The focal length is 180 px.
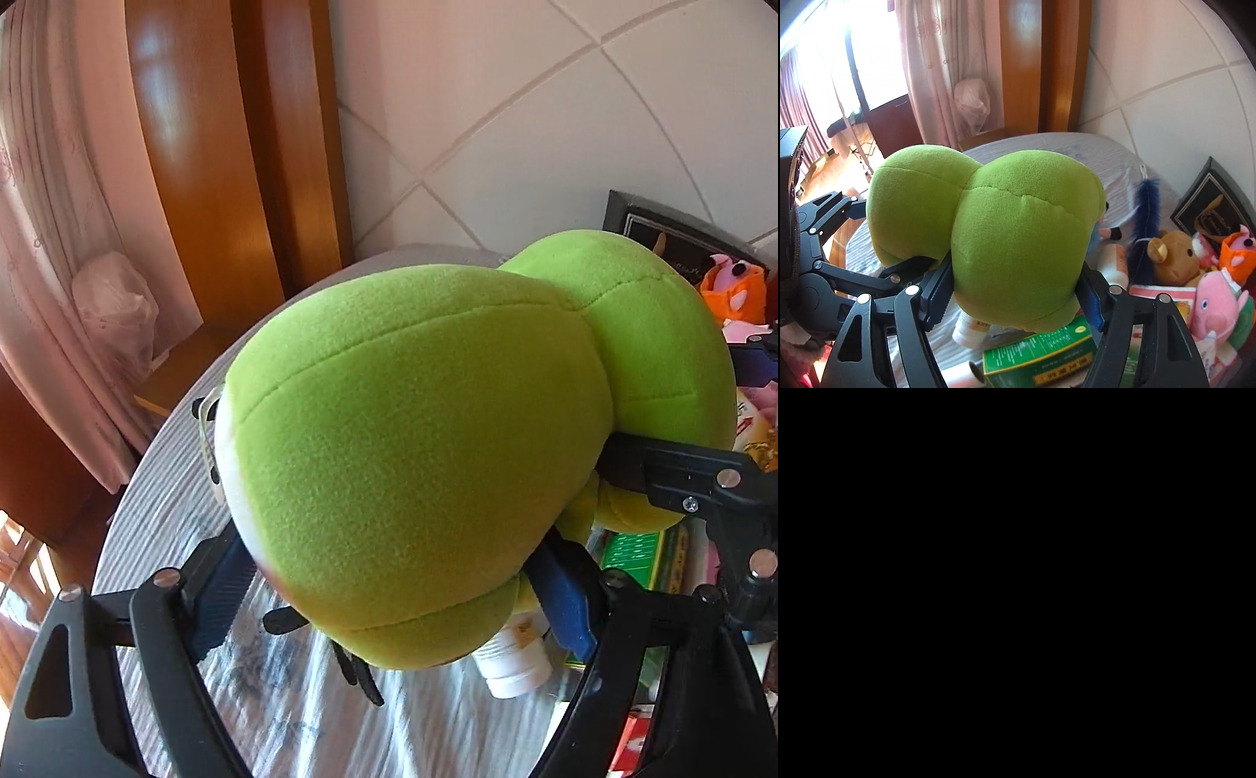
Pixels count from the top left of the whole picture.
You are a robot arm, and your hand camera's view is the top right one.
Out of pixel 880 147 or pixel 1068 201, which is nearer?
pixel 1068 201

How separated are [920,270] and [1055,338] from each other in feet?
0.594

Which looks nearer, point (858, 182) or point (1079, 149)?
point (1079, 149)

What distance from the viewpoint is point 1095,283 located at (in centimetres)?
7.8

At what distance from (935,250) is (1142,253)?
0.316 meters

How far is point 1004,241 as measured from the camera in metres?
0.083

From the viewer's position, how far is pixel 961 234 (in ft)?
0.299

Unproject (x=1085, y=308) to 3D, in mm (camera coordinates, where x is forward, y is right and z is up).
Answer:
(78, 37, -54)

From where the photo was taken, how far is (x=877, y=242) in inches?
4.43

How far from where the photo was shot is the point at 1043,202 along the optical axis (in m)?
0.086

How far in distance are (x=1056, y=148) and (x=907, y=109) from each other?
3.873 ft

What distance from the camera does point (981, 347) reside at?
0.206m

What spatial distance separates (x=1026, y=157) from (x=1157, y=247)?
256 millimetres

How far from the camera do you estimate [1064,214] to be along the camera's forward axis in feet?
0.282

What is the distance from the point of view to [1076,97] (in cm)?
52.3

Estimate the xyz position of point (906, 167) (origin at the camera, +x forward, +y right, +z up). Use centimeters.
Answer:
(10.7, -7.3, 2.5)
